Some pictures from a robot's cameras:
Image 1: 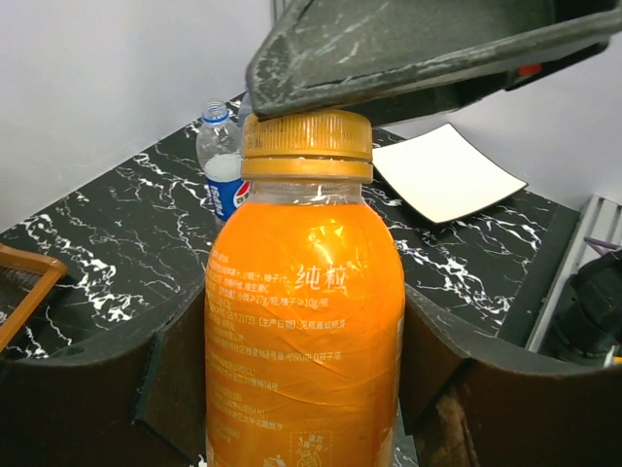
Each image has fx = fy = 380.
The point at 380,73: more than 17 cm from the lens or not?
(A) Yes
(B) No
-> (B)
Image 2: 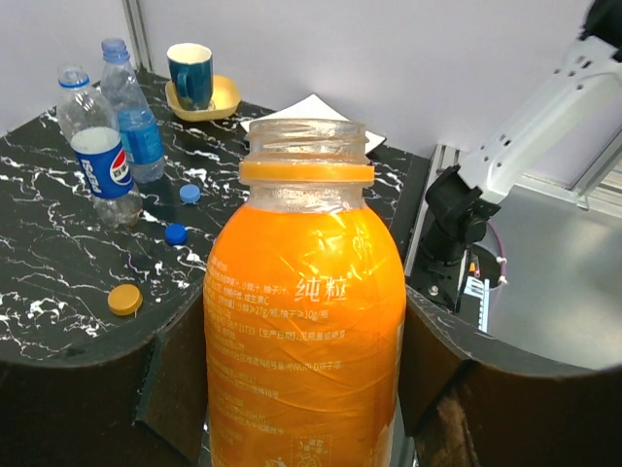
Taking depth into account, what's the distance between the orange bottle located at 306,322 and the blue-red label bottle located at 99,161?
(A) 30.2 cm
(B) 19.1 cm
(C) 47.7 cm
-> (C)
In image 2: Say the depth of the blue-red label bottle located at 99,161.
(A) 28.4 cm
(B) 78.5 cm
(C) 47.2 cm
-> (C)
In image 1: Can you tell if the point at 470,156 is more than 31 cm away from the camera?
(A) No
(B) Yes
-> (B)
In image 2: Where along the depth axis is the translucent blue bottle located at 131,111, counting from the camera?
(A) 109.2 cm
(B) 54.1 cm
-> (B)
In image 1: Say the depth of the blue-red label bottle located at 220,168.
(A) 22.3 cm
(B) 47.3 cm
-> (B)
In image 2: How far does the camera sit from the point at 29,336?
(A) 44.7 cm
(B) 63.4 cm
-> (A)
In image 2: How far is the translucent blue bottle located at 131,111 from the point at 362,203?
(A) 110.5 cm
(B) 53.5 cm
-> (B)
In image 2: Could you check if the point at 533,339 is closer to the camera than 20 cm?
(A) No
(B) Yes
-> (A)
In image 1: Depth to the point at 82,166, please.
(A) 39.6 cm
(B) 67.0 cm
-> (B)
